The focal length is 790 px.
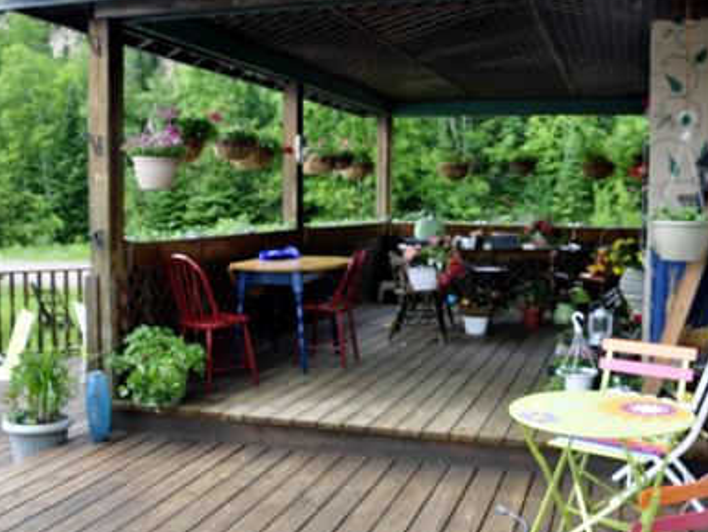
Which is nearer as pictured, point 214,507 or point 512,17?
point 214,507

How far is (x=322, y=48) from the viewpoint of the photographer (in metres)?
6.41

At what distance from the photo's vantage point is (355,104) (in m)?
8.83

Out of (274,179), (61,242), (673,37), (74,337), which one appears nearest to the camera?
(673,37)

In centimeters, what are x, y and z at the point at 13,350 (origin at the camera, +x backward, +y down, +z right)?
(-536, 58, -231)

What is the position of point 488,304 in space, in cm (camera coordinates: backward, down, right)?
(-713, 35, 123)

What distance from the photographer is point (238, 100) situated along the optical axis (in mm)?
20367

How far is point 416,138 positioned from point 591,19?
1463cm

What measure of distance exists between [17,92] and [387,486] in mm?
24361

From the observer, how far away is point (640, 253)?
236 inches

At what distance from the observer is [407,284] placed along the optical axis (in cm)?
689

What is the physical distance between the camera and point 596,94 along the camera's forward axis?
360 inches

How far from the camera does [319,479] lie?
150 inches

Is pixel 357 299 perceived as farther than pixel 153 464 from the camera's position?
Yes

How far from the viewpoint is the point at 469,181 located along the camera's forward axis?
19.2 meters

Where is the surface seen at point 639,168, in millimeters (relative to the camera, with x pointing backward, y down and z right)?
(-5687, -706, 2070)

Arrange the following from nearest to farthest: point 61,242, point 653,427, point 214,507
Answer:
point 653,427, point 214,507, point 61,242

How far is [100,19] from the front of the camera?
4.65 meters

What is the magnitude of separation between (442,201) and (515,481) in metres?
15.8

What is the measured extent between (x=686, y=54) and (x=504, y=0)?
1.17 metres

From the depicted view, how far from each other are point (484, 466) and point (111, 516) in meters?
1.80

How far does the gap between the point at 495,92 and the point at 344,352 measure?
14.8 ft

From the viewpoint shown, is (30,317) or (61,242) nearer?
(30,317)
